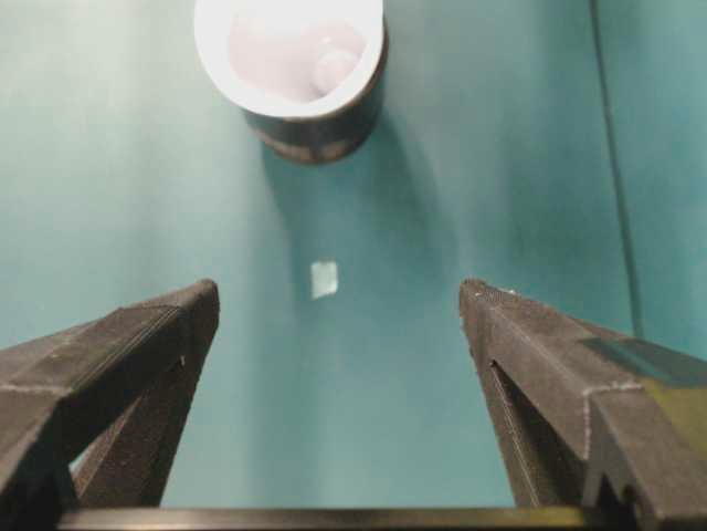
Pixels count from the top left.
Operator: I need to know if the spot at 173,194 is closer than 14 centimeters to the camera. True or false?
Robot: false
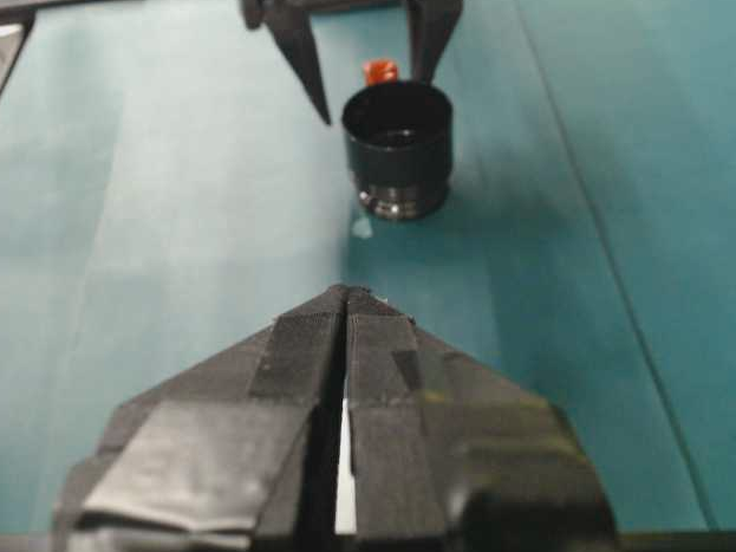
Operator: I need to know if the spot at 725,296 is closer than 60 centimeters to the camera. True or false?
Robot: true
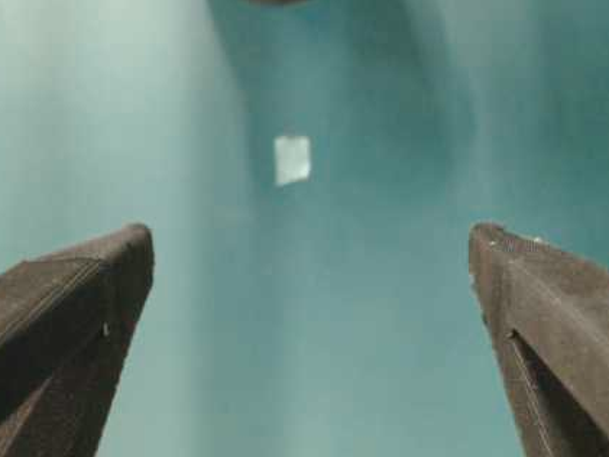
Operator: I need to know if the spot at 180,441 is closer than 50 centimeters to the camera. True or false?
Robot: true
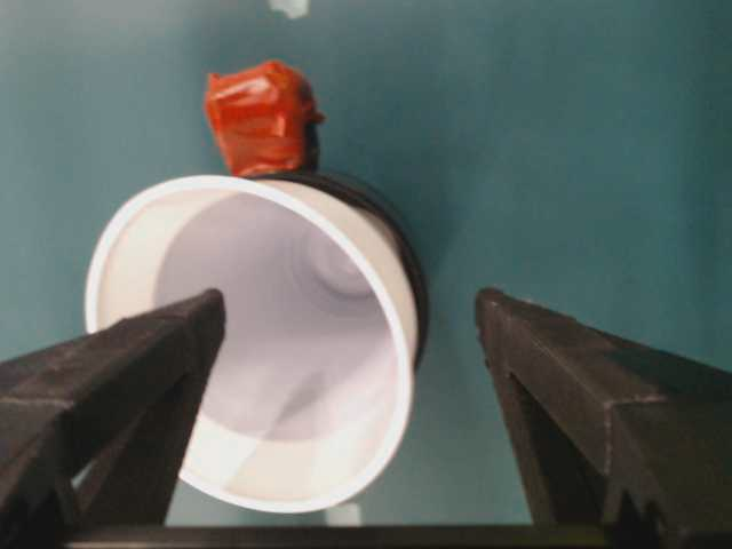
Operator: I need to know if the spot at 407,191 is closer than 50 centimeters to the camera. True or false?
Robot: true
